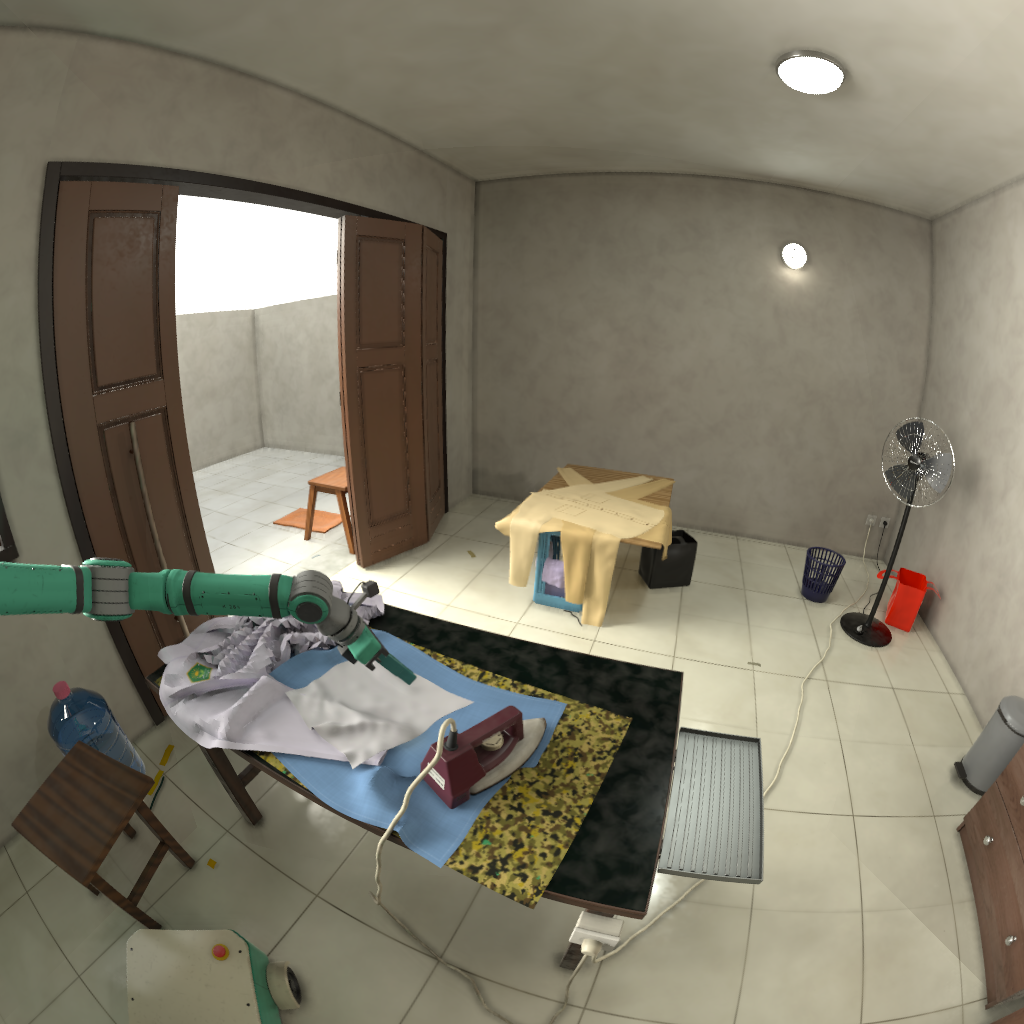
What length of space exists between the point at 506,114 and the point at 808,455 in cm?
300.8

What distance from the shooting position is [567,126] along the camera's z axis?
2030 millimetres

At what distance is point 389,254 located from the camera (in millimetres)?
2297

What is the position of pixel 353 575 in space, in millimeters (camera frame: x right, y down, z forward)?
(-966, 387, 2714)

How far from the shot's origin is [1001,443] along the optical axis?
1.466 m

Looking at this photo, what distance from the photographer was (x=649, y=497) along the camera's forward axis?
2.731 meters

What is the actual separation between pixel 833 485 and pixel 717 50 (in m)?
2.944

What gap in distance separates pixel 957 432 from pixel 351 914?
3760 mm

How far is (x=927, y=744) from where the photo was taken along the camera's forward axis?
1283 mm

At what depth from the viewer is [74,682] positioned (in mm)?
1073

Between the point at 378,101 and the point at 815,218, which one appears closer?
the point at 378,101

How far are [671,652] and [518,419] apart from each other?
2.276 meters

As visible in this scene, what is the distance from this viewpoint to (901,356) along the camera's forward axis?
7.854ft

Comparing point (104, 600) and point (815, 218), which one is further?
point (815, 218)

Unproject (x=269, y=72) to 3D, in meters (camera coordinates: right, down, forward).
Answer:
(-1.052, -1.906, 1.173)

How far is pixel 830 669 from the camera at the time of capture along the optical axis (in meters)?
1.858

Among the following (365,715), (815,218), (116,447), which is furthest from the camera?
(815,218)

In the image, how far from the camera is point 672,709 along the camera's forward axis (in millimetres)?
905

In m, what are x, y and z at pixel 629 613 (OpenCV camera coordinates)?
(0.630, 0.544, 2.408)

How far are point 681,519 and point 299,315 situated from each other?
4740 mm

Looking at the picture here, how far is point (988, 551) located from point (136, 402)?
3917mm

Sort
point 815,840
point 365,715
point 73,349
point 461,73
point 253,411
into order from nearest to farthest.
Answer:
1. point 365,715
2. point 73,349
3. point 815,840
4. point 461,73
5. point 253,411
